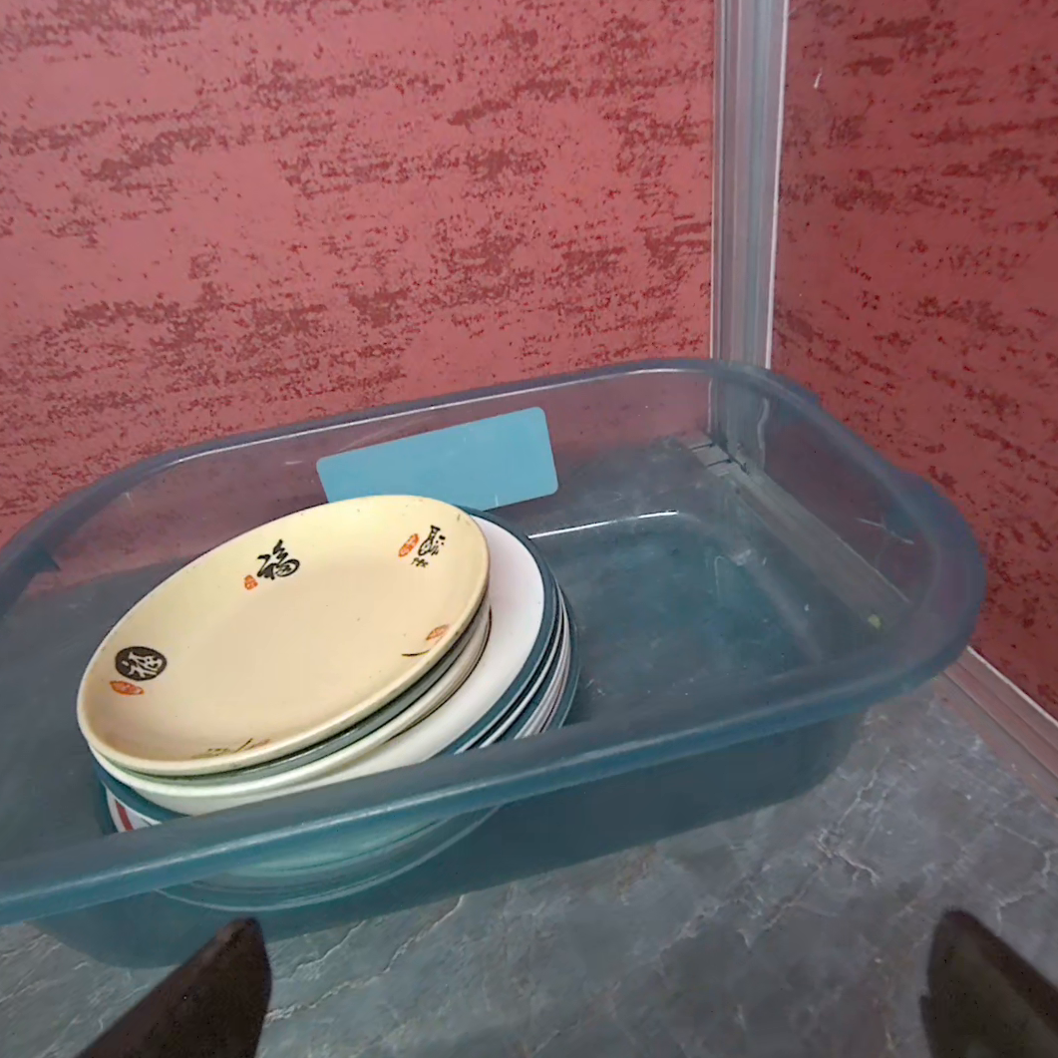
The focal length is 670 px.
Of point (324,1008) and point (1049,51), point (1049,51) is higher.
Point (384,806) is 8.4 cm above the tabletop.
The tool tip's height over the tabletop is 11.8 cm.
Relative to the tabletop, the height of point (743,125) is 18.6 cm.
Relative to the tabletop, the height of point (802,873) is 0.0 cm.
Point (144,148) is 20.9 cm above the tabletop.
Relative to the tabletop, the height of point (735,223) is 13.4 cm.
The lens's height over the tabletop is 21.2 cm.
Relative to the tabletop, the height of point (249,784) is 5.8 cm.
